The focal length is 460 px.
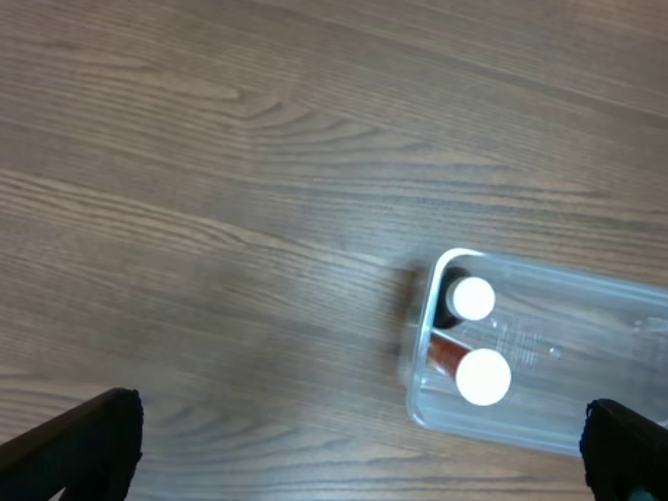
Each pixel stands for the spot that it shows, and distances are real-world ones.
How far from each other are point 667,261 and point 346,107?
0.358 meters

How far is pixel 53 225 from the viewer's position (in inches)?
16.06

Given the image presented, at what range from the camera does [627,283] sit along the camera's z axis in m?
0.442

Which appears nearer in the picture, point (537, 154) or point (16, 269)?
point (16, 269)

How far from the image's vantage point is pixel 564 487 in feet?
1.386

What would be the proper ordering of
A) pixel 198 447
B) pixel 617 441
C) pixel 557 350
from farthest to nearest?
pixel 557 350, pixel 198 447, pixel 617 441

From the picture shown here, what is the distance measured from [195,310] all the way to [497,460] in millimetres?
308

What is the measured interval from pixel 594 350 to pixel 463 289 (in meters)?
0.205

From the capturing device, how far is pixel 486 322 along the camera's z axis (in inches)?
16.85

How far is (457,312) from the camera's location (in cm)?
33.4

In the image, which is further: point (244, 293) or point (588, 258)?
point (588, 258)

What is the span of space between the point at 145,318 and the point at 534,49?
45.2cm

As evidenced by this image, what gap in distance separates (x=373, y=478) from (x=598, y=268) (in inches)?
11.65

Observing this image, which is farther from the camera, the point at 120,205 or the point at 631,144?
the point at 631,144

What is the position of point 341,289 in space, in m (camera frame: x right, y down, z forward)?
(0.007, 0.036, 0.421)

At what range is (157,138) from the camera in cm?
42.0

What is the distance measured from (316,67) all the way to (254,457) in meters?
0.357

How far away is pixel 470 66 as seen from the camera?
448 mm

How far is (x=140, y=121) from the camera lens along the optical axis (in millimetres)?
420

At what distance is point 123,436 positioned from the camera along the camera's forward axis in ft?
0.299

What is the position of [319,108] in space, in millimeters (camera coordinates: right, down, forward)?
(-13, -132, 433)

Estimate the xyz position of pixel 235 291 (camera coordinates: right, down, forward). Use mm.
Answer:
(-86, 36, 414)

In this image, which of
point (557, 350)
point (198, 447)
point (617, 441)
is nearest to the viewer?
point (617, 441)
